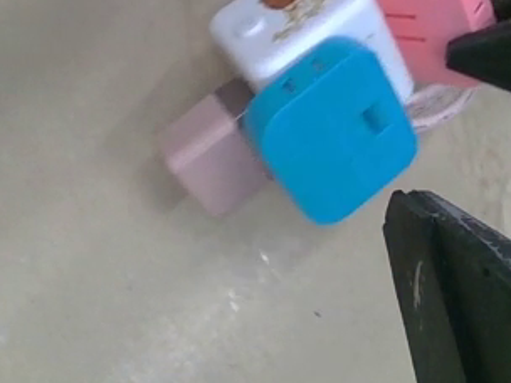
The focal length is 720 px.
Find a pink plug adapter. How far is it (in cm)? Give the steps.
Location: (214, 163)
Edge pixels: (193, 106), (256, 191)
Span in the image = sqrt((256 - 193)^2 + (191 - 106)^2) = 106 px
Real span: about 4.4 cm
Depth = focal length * real span / span in the image = 720 * 4.4 / 106 = 29.9 cm
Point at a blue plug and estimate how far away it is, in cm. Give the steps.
Location: (323, 121)
Edge pixels: (274, 176), (390, 85)
Span in the image = sqrt((390 - 274)^2 + (176 - 85)^2) = 147 px
Real span: about 5.4 cm
Depth = focal length * real span / span in the image = 720 * 5.4 / 147 = 26.4 cm
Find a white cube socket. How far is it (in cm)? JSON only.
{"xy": [308, 5], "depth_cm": 27.6}
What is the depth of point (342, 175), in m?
0.273
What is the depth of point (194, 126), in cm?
28.7
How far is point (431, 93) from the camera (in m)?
0.355
